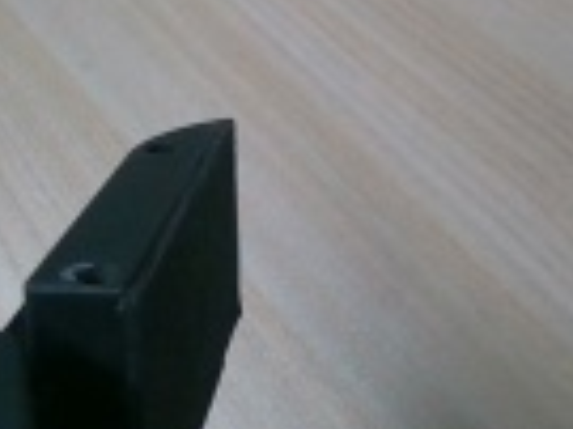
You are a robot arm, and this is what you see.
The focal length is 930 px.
**Question:** At what distance from the camera does pixel (235, 307) appear? Round it. Tell me briefly.
**Answer:** The camera is 4 inches from pixel (235, 307).

**Question:** Depth estimate for pixel (371, 48), please. Round it. Tell me briefly.
**Answer:** Depth: 6 inches.

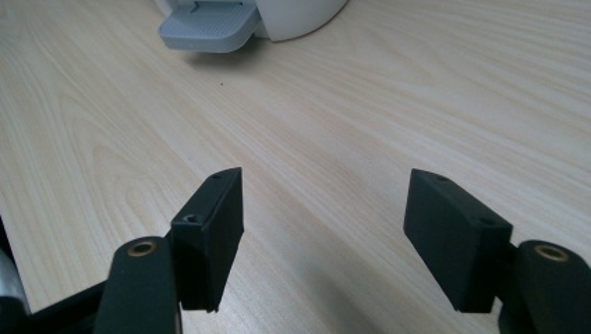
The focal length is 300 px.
**Question:** At what distance from the camera does pixel (431, 98) appear? Round it. Tell me briefly.
**Answer:** The camera is 7 inches from pixel (431, 98).

**Question:** Depth estimate for pixel (133, 192), please. Round it. Tell me briefly.
**Answer:** Depth: 7 inches.

